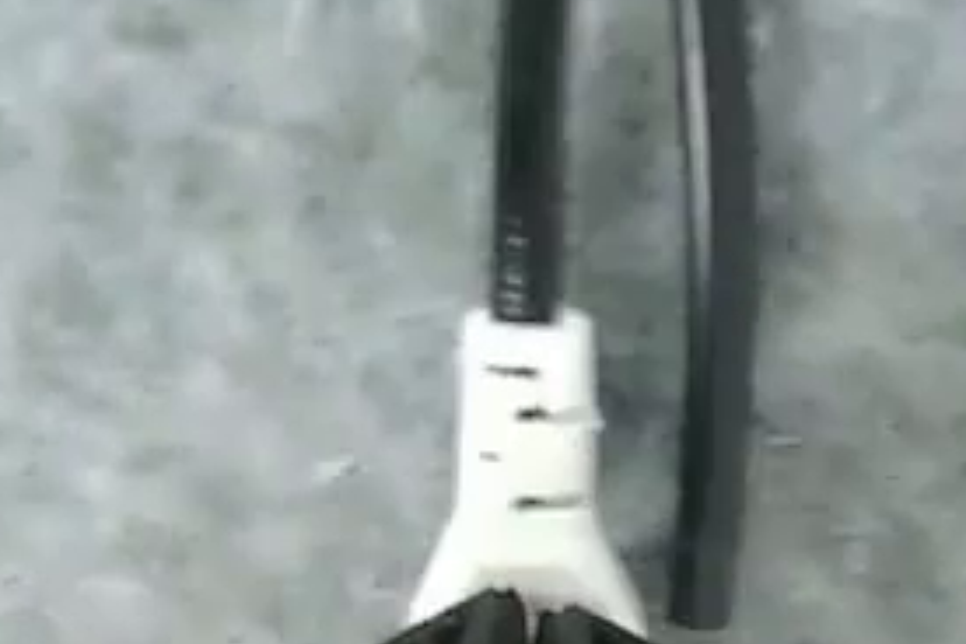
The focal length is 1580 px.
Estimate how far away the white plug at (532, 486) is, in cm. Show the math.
Physical size ~ 2.3 cm
Edges: (527, 595), (540, 322)
Size in the image = sqrt((540 - 527)**2 + (595 - 322)**2) = 273 px
Distance = focal length * physical size / size in the image = 1580 * 2.3 / 273 = 13.3 cm
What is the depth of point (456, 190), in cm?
12.7
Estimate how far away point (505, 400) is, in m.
0.129
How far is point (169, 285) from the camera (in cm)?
12.8
